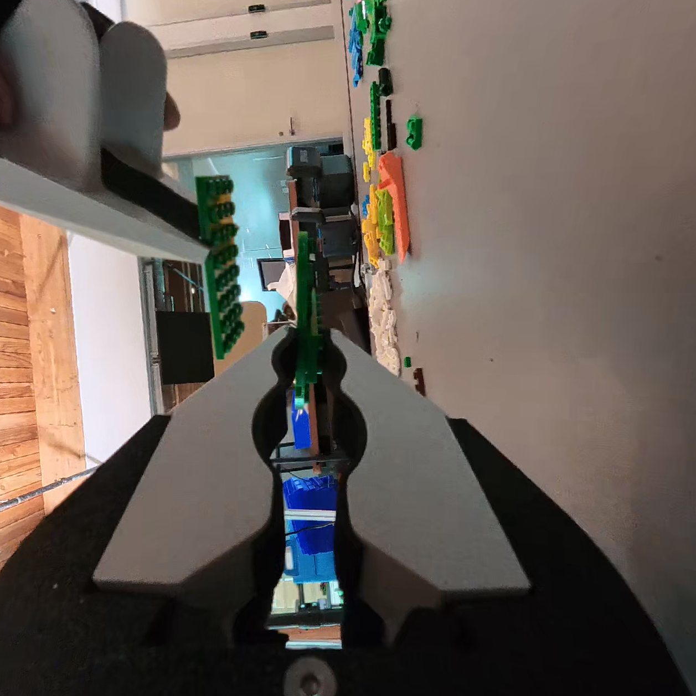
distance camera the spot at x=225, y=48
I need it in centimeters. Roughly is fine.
About 423 cm from the camera.
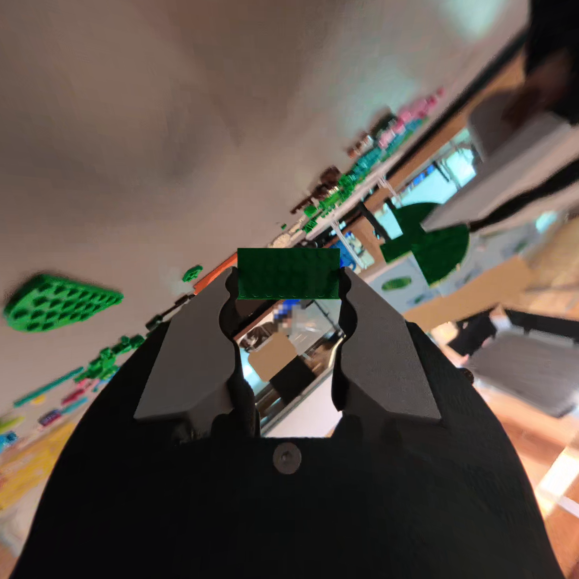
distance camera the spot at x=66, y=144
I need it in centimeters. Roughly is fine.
About 6 cm from the camera.
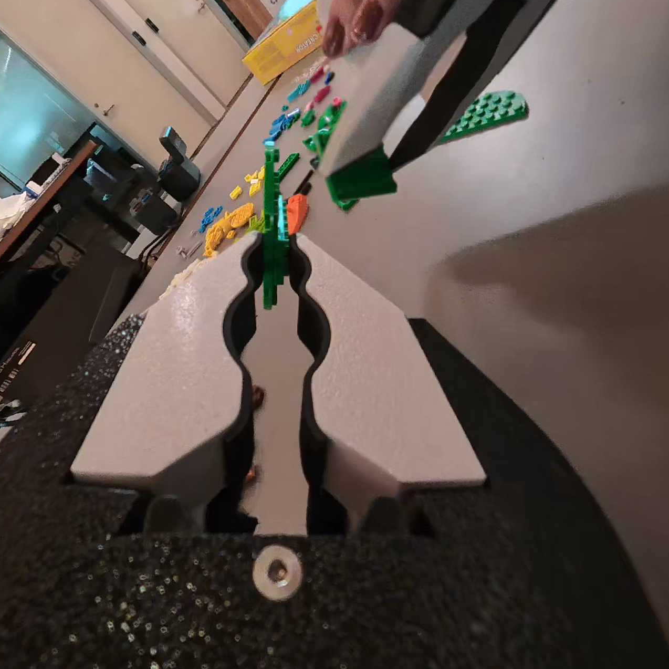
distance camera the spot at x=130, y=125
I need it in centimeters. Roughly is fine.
About 376 cm from the camera.
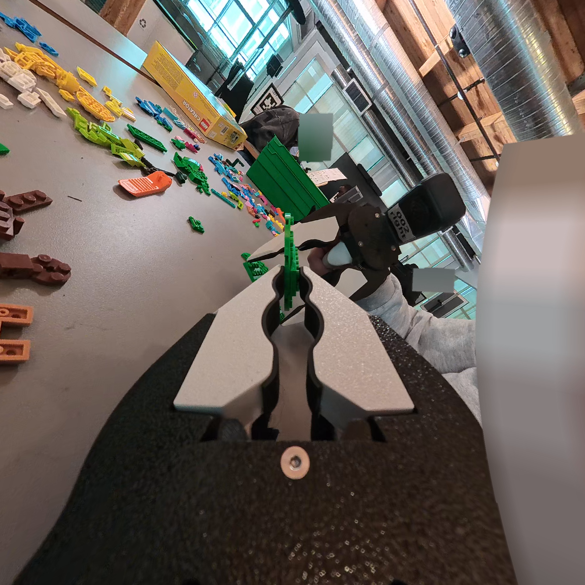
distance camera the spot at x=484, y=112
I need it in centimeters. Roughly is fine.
About 375 cm from the camera.
